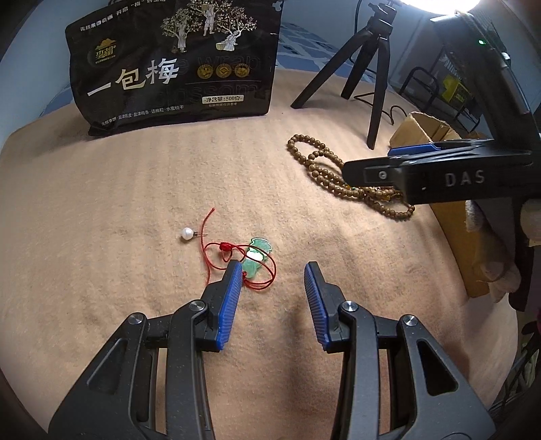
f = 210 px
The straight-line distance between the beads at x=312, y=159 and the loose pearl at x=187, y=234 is fourteen centimetres.
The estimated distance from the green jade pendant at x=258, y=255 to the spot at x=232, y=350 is seven centimetres.
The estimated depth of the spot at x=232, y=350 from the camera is eleven centimetres.
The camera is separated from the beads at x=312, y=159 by twenty centimetres.
